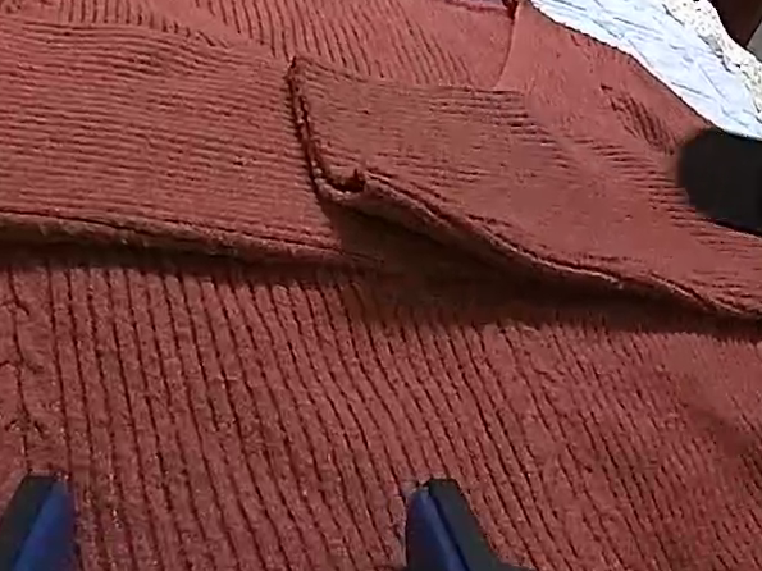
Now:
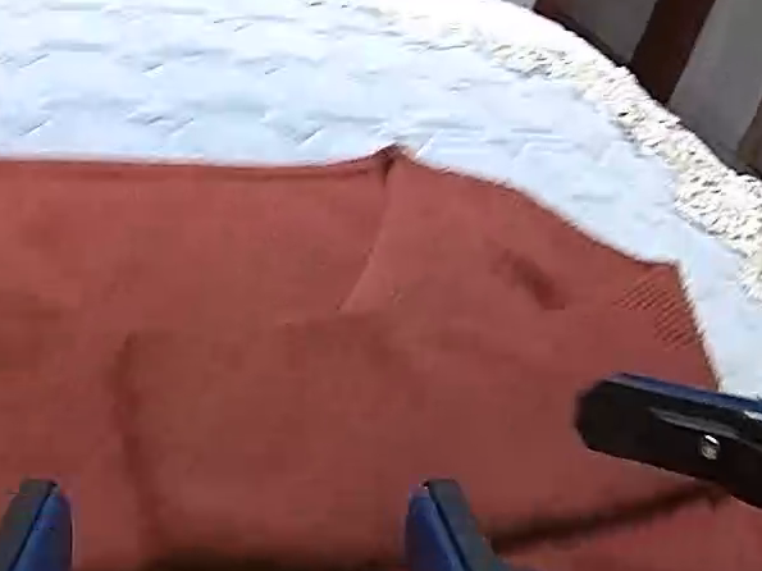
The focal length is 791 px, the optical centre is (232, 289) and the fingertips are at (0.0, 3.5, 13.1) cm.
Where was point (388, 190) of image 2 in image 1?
[515, 23]
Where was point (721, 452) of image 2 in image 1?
out of view
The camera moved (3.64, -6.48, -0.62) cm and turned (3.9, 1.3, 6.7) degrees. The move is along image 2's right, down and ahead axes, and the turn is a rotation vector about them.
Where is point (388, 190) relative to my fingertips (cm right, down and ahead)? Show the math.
Same point in image 1: (515, 23)
Lens distortion: too large to triangulate
Depth by eye ≈ 32.8 cm
Right of the camera ≈ 6.6 cm
Down from the camera ≈ -4.2 cm
Offset = (right, down, depth) - fingertips = (6.6, -4.2, 32.8) - (0.0, 3.5, 13.1) = (6.6, -7.7, 19.7) cm
Would the fingertips close on that exact spot? no
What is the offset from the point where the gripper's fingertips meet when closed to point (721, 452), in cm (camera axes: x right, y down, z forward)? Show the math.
Same point in image 1: out of view, so can't triangulate
Depth by eye ≈ 14.5 cm
Right of the camera ≈ 10.6 cm
Down from the camera ≈ 3.5 cm
Offset = (right, down, depth) - fingertips = (10.6, 3.5, 14.5) - (0.0, 3.5, 13.1) = (10.6, 0.0, 1.4) cm
Would the fingertips close on that exact spot? no
